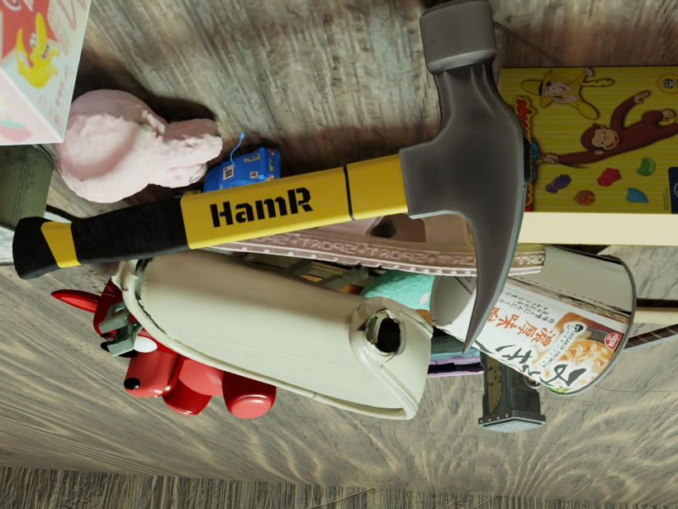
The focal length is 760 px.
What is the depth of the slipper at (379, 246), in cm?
53.3
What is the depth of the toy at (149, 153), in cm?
49.5
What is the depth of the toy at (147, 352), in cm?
73.6
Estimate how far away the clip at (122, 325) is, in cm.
58.5
